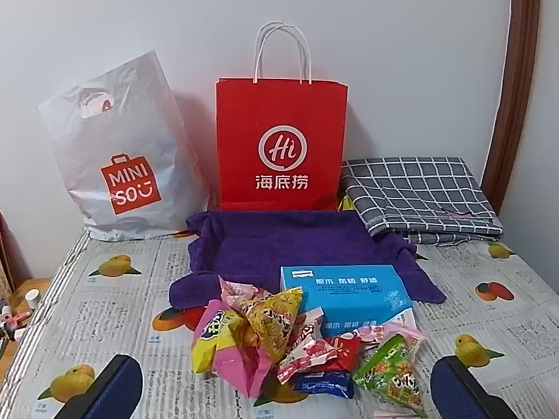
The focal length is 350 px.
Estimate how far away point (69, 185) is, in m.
0.53
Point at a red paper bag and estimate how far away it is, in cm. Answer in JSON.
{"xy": [281, 144], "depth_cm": 58.6}
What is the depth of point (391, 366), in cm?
32.3
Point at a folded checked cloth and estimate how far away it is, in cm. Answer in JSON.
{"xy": [417, 194], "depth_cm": 70.3}
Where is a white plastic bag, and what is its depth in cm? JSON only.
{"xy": [123, 155], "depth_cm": 50.8}
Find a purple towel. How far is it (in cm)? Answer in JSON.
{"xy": [270, 239], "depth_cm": 61.6}
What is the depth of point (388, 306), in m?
0.40
